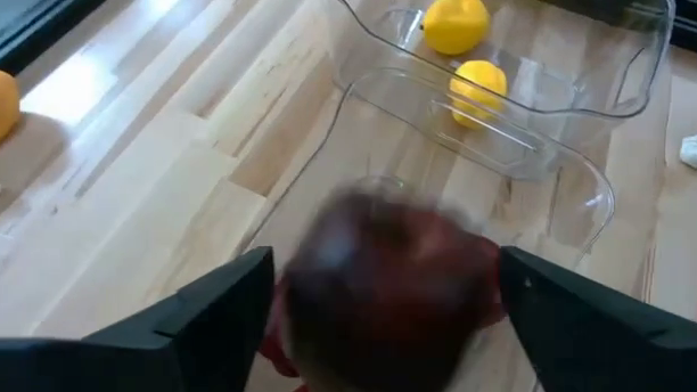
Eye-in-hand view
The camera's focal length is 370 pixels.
Question: Check whether the distance from the camera to the spot at (675, 37) is below 600 millimetres. (Y/N)
Answer: Y

Question: Check whether the distance from the camera to the spot at (357, 57) is below 200 millimetres. (Y/N)
Answer: N

Question: Check whether the distance from the camera to the spot at (655, 287) is below 600 millimetres. (Y/N)
Answer: Y

Question: Check whether the distance from the camera to the spot at (261, 229) is below 180 millimetres. (Y/N)
Answer: N

